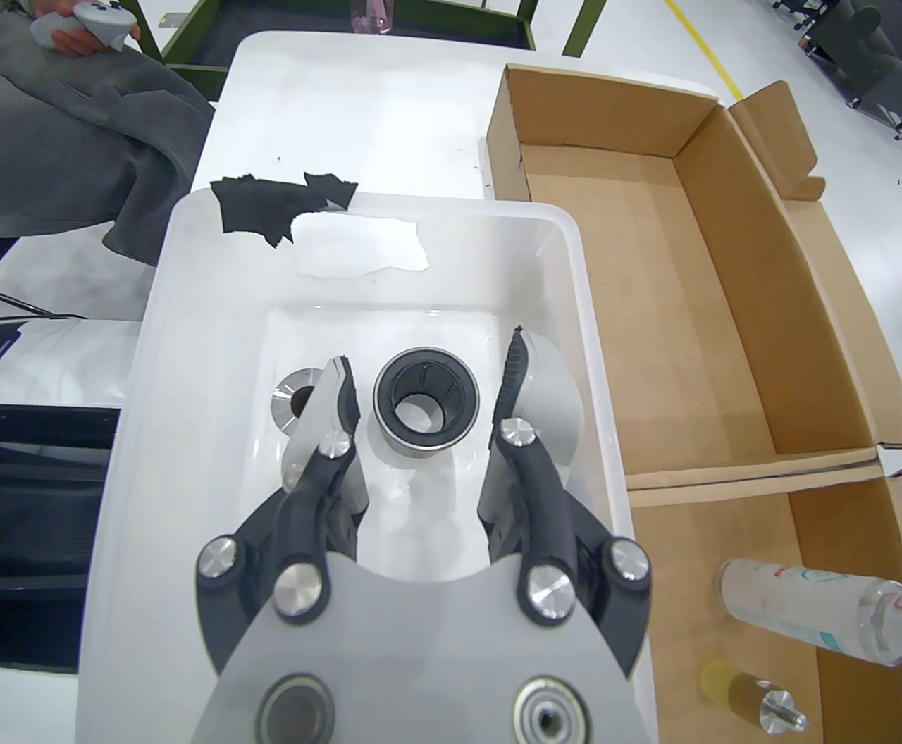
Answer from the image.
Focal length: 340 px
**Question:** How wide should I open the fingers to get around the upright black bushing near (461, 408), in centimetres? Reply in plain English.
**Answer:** A gripper closing on the upright black bushing near (461, 408) needs an opening of about 5.1 centimetres.

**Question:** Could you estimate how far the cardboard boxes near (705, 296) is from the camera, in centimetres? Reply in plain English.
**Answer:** The distance from the camera to the cardboard boxes near (705, 296) comes out to 28.5 centimetres.

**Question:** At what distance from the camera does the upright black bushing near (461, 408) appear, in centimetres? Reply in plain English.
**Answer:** Measured from the camera, the upright black bushing near (461, 408) is 16.5 centimetres away.

